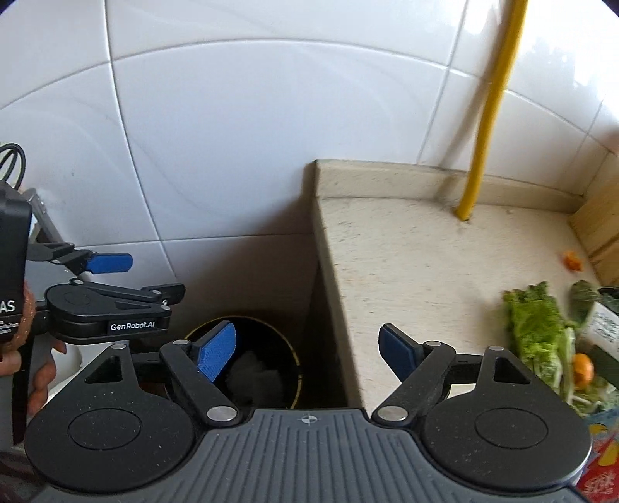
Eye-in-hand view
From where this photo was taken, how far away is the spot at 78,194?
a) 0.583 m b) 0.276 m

b) 0.276 m

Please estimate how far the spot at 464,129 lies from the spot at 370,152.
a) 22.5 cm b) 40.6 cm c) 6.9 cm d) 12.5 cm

d) 12.5 cm

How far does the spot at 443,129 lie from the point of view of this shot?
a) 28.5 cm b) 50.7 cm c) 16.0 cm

a) 28.5 cm

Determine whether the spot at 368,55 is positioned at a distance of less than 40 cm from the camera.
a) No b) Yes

b) Yes

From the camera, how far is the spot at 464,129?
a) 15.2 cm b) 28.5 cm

b) 28.5 cm

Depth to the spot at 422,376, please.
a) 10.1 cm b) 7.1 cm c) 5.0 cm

b) 7.1 cm

